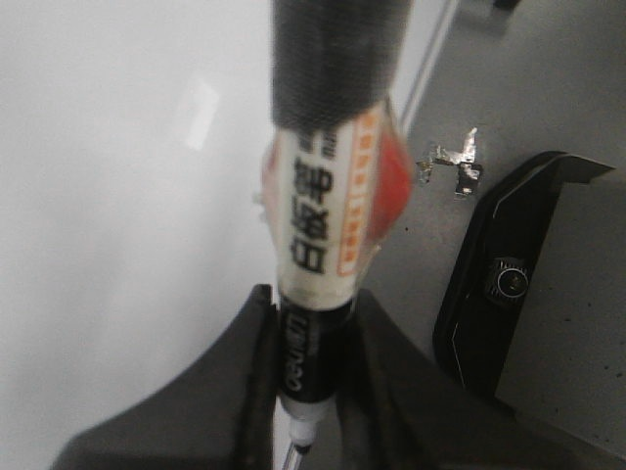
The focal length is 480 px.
Prompt: What's the z-distance of the spot at <456, 375> from the camera in mm?
Response: ~900 millimeters.

Prompt: How far does the spot at <287, 148> lie from the point of view of this shot in mm?
Response: ~81 millimeters.

Prompt: Using depth, how far is the spot at <296, 390> from the spot at <456, 375> in mm?
Response: ~874 millimeters.

Prompt: Tell me whether the spot at <83, 306> is closer to the camera than the spot at <251, 453>.
Response: No.

Prompt: What's the depth to the spot at <296, 390> in mm?
Response: ~111 millimeters.

Prompt: How far away from the viewer does the spot at <545, 334> sit in mm?
Response: ~725 millimeters.

